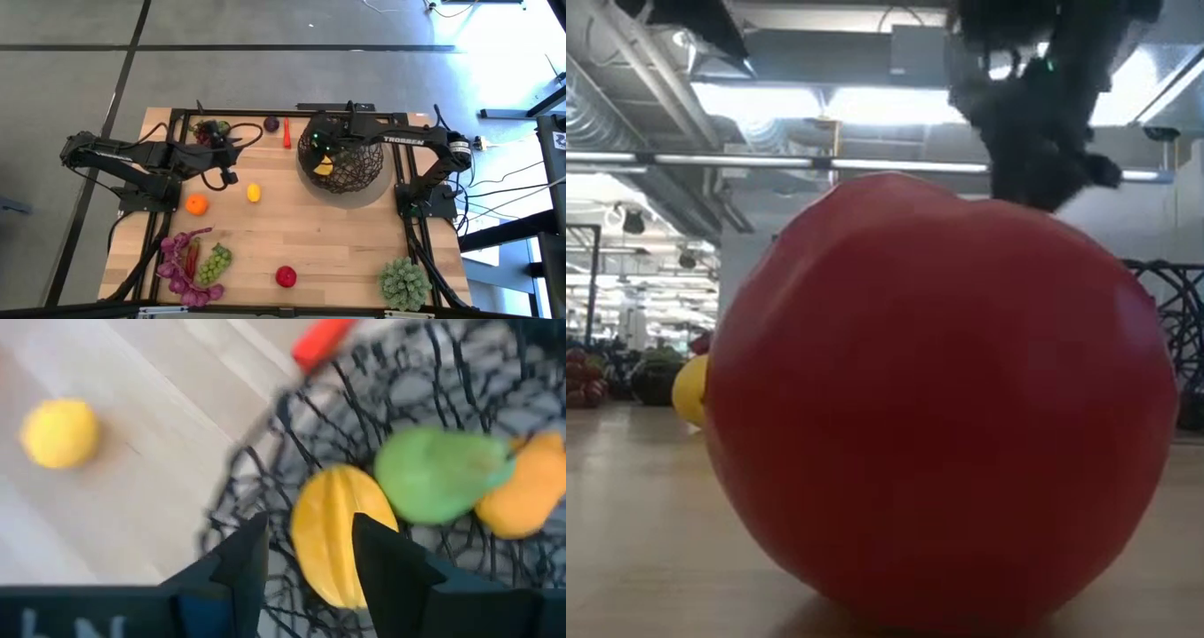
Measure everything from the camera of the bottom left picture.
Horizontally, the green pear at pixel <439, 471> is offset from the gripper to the right.
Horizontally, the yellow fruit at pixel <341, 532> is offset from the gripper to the right.
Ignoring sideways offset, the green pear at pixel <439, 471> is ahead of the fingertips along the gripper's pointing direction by 7.4 centimeters.
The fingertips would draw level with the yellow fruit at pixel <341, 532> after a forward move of 6.1 centimeters.
